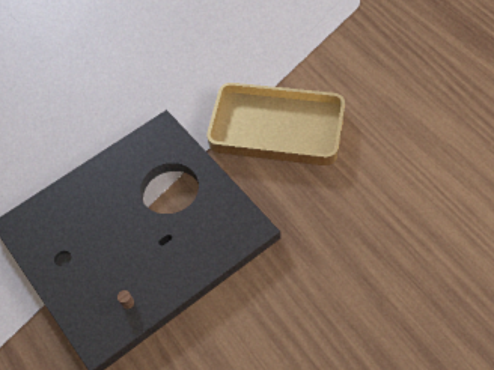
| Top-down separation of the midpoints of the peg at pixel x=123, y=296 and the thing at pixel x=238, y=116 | 15.2 cm |
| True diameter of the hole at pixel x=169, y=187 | 3.7 cm |
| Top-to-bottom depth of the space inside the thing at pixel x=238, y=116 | 0.8 cm |
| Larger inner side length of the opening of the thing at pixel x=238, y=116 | 8.0 cm |
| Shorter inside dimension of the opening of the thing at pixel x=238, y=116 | 4.6 cm |
